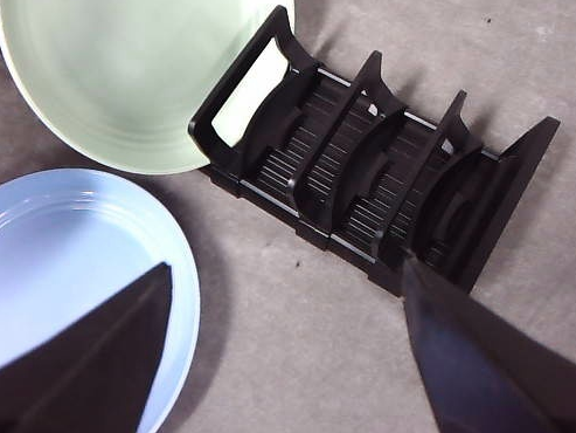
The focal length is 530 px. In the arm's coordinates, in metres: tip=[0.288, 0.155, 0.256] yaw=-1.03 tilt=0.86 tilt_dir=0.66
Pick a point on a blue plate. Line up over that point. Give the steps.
Blue plate: at (20, 282)
Going straight down, the gripper lands at: (336, 371)
Gap right in the picture ≈ -0.211 m
Gap up in the picture ≈ 0.057 m
Picture right, in the arm's axes = (cos(yaw), sin(yaw)) = (cos(-1.03), sin(-1.03)) = (0.515, -0.857)
Picture up, in the arm's axes = (-sin(yaw), cos(yaw)) = (0.857, 0.515)
Move = gap right × picture right + gap up × picture up = -0.211 × (0.515, -0.857) + 0.057 × (0.857, 0.515) = (-0.060, 0.210) m
New position = tip + move = (0.288, 0.155) + (-0.060, 0.210) = (0.228, 0.365) m
Length of the move = √((-0.060)² + 0.210²) = 0.218 m
Lined up to begin with (within 0.02 m)? 0.218 ≥ 0.02, so no
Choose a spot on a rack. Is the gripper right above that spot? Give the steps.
Rack: at (369, 177)
Going straight down, the gripper lands at: (336, 371)
Gap right in the picture ≈ 0.028 m
Gap up in the picture ≈ 0.118 m
Picture right, in the arm's axes = (cos(yaw), sin(yaw)) = (cos(-1.03), sin(-1.03)) = (0.515, -0.857)
Picture up, in the arm's axes = (-sin(yaw), cos(yaw)) = (0.857, 0.515)
Move = gap right × picture right + gap up × picture up = 0.028 × (0.515, -0.857) + 0.118 × (0.857, 0.515) = (0.116, 0.037) m
New position = tip + move = (0.288, 0.155) + (0.116, 0.037) = (0.404, 0.192) m
Length of the move = √(0.116² + 0.037²) = 0.122 m
Lined up (within 0.02 m)? 0.122 ≥ 0.02, so no
